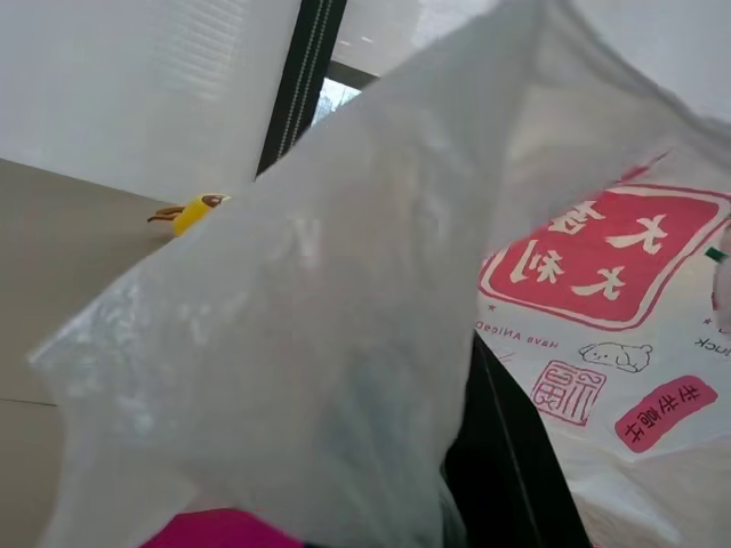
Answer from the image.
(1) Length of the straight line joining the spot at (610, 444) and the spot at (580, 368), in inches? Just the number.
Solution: 0.8
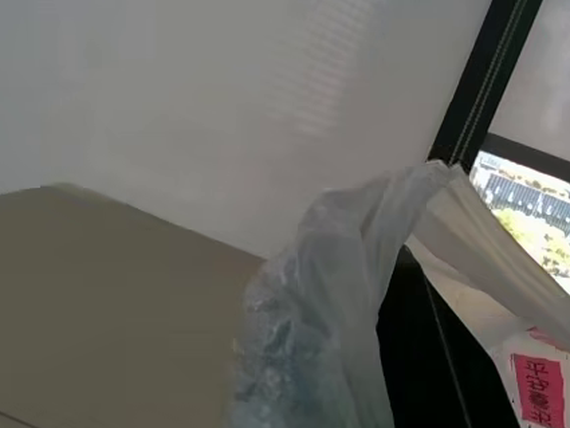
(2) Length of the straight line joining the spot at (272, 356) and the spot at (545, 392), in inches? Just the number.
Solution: 3.6
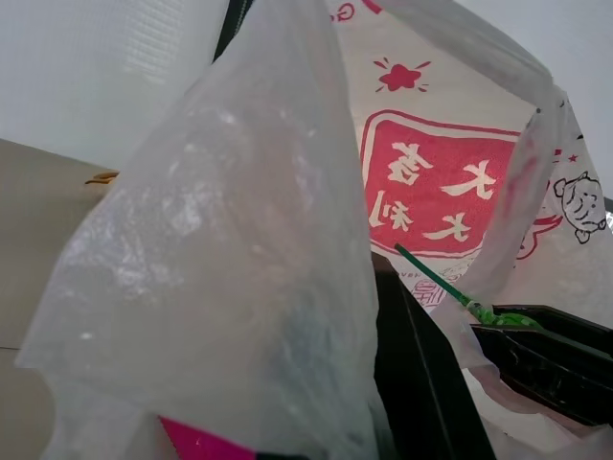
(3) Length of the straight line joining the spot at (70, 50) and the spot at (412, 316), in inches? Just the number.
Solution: 29.4
